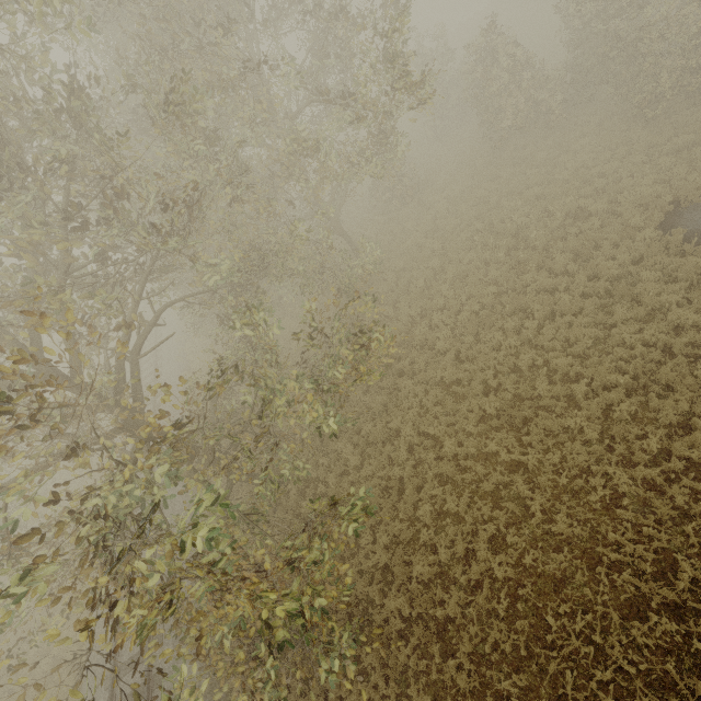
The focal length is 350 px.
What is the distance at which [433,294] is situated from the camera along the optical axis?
53.0ft

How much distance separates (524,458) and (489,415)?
1.84m

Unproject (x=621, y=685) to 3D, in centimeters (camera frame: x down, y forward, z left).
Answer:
(679, 712, -550)

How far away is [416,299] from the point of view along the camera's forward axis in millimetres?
16266

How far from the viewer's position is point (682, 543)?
25.8 ft

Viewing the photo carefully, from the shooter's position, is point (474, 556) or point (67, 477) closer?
point (474, 556)

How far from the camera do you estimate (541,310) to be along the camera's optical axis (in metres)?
12.7

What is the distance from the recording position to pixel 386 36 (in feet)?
31.5

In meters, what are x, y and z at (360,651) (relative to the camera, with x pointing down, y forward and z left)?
(8.10, 9.45, -0.28)

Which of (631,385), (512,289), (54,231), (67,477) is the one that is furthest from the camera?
(67,477)

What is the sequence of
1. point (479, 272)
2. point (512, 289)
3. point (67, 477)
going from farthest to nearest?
point (67, 477), point (479, 272), point (512, 289)

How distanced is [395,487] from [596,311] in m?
9.05

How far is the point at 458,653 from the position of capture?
8.45 meters

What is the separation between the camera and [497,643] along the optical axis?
8.36 meters

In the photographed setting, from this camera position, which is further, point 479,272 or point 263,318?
point 479,272

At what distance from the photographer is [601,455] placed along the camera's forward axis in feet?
31.4

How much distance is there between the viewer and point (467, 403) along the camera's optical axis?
475 inches

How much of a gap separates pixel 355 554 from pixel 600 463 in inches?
300

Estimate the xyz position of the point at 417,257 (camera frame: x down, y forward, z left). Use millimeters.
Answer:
(-4881, 18484, -3552)

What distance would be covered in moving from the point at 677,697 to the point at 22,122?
17.2m

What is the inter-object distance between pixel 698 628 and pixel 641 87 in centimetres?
1943

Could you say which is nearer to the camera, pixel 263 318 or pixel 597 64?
pixel 263 318
